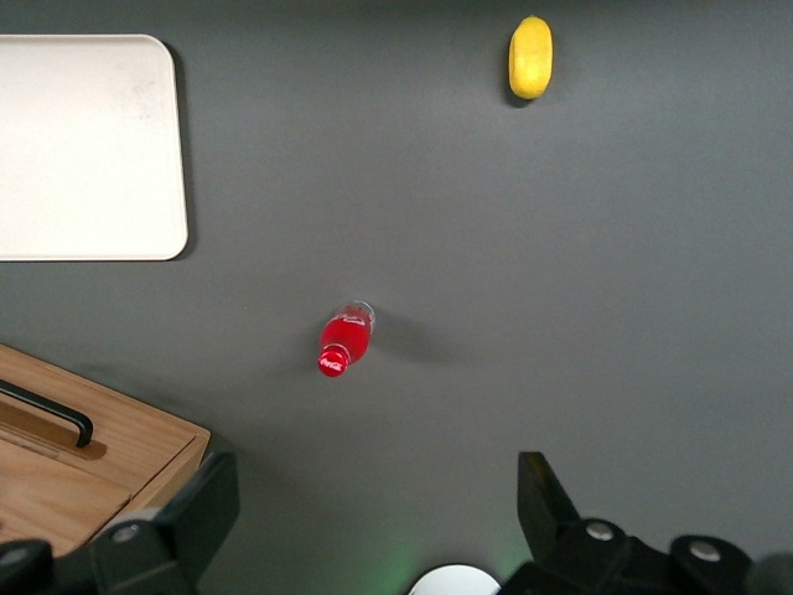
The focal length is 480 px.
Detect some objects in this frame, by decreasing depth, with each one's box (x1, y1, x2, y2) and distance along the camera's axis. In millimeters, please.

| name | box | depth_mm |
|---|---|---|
| white tray | [0, 35, 187, 260] | 602 |
| wooden drawer box | [0, 346, 209, 555] | 567 |
| red coca-cola bottle | [318, 300, 375, 377] | 482 |

